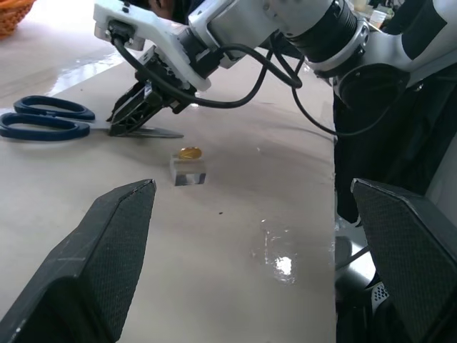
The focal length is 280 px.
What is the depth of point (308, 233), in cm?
22.9
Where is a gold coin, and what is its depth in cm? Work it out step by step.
Pixel: (191, 153)
Edge pixels: (178, 153), (201, 153)
Size in pixels = 201 - 178 = 23 px
Actual size ≈ 2.0 cm
Distance = focal length × actual size / size in pixels = 280 × 2.0 / 23 = 24.3 cm
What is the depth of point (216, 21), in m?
0.23
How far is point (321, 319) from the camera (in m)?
0.17
